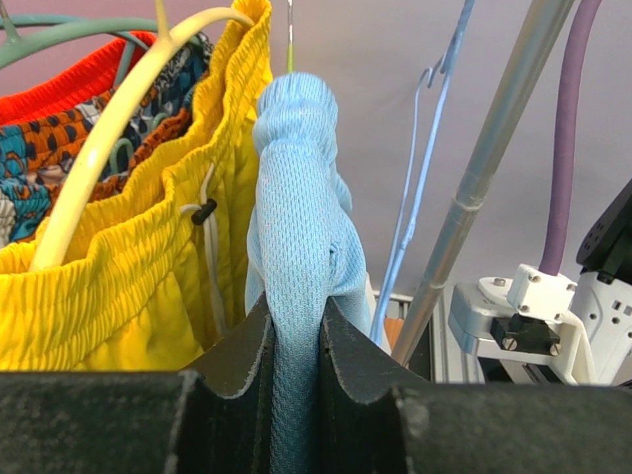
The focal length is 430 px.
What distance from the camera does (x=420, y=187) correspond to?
1.875 feet

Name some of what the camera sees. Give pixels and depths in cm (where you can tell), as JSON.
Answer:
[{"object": "light blue shorts", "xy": [298, 198]}, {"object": "rail", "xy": [486, 168], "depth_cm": 30.8}]

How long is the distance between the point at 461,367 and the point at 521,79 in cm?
48.7

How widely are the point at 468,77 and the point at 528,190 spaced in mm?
188

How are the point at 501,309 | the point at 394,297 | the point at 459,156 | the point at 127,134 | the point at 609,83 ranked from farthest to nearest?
the point at 394,297, the point at 459,156, the point at 609,83, the point at 127,134, the point at 501,309

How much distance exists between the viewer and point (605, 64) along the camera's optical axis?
444mm

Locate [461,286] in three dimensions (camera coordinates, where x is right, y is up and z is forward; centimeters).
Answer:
(7.6, -2.6, 22.7)

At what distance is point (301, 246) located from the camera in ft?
0.383

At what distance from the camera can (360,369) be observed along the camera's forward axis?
0.079m

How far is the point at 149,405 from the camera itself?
32mm

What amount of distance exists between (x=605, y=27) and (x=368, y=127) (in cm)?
25.2

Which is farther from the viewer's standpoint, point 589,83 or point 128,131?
point 589,83

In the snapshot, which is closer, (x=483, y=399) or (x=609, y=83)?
(x=483, y=399)

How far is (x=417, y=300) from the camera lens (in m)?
0.439

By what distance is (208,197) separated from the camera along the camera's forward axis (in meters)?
0.288

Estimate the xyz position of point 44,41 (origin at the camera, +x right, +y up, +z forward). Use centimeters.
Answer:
(-13.9, 10.0, 21.3)

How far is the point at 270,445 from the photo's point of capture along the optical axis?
3.98 inches

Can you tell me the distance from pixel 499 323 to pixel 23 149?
0.270 m
